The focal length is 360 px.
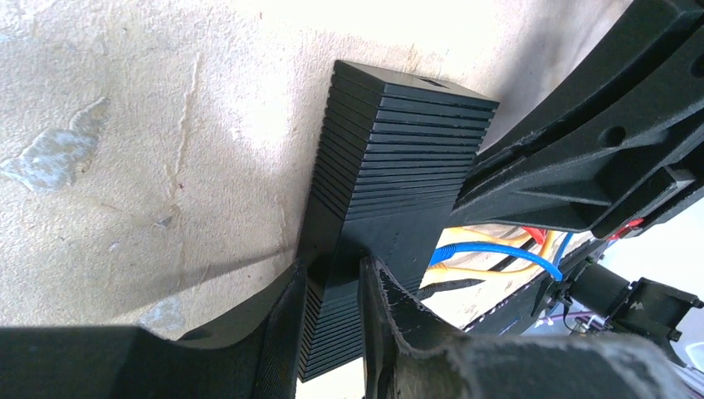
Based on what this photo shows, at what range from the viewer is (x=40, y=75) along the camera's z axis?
80 mm

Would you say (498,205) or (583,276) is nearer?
(498,205)

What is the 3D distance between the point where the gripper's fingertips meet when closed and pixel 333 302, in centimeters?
1.8

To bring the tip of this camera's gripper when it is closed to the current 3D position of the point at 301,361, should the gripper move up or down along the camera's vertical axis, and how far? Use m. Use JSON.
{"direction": "down", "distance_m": 0.049}

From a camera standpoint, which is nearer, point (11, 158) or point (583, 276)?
point (11, 158)

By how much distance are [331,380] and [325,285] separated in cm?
13.5

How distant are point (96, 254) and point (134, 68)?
58 mm

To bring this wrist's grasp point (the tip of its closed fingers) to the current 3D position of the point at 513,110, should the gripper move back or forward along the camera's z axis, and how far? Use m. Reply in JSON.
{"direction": "forward", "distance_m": 0.065}

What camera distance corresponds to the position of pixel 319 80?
125mm

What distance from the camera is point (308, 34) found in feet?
0.374

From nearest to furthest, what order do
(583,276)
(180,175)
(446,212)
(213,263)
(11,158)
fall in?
(11,158) → (180,175) → (213,263) → (446,212) → (583,276)

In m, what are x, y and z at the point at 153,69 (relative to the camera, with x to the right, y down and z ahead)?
(-0.054, -0.035, 0.093)

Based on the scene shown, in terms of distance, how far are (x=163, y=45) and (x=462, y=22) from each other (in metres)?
0.119

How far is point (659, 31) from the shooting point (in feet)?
0.426

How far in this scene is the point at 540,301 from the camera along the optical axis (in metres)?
0.493

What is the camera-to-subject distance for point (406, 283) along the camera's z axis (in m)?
0.176

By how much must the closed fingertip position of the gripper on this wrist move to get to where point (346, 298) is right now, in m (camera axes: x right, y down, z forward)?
(0.003, 0.017, 0.005)

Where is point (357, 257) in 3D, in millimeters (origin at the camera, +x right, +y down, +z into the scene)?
(0, 22, 144)

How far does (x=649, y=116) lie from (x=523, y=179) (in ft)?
0.163

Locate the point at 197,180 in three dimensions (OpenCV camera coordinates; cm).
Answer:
(-5.2, -0.7, 11.5)

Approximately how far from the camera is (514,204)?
0.589 ft

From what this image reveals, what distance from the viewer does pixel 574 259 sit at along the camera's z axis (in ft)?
1.627

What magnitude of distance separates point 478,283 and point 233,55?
0.292 metres

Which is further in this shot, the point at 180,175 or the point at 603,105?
the point at 603,105

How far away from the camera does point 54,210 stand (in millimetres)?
95

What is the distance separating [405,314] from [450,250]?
0.412 ft

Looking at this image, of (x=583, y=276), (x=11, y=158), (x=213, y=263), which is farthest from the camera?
(x=583, y=276)
